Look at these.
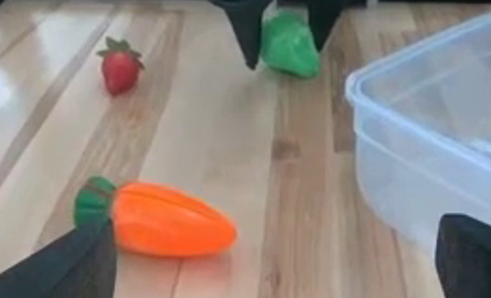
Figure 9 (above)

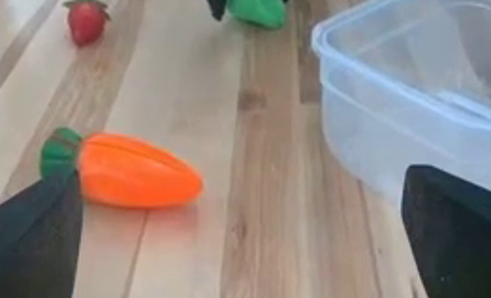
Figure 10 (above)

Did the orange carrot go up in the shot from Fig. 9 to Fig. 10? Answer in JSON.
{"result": "yes"}
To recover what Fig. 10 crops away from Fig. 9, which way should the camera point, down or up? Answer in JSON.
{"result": "up"}
